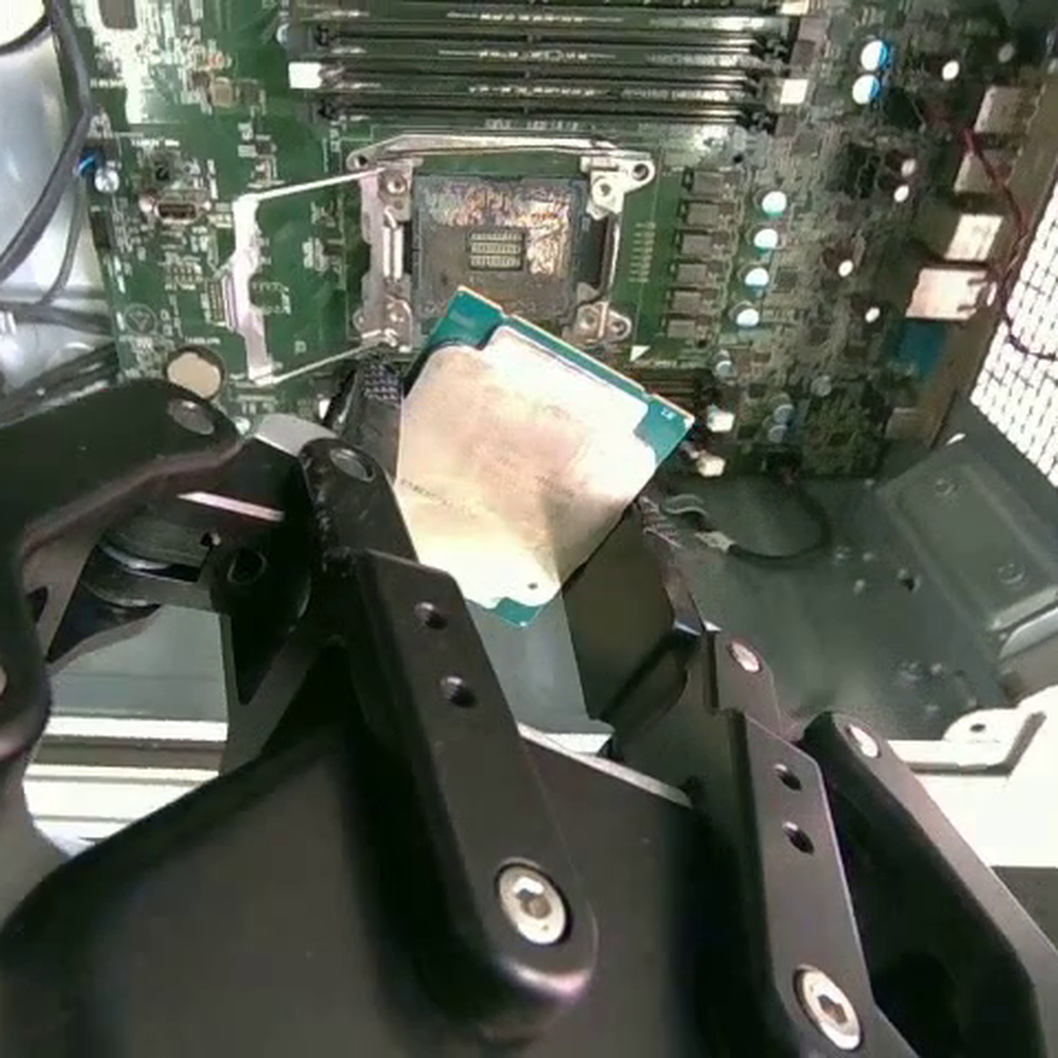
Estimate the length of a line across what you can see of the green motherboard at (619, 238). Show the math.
True size ≈ 29.7 cm
Endpoints: (95, 238), (992, 238)
Size in the image = 992 - 95 = 897 px
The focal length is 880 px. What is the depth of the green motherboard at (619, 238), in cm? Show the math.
Distance = focal length × true size / size in the image = 880 × 29.7 / 897 = 29.1 cm
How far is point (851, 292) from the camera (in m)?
0.31
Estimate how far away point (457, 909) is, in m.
0.06
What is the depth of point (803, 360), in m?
0.33
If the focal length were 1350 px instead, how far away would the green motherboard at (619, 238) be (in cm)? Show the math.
Distance = focal length × true size / size in the image = 1350 × 29.7 / 897 = 44.7 cm
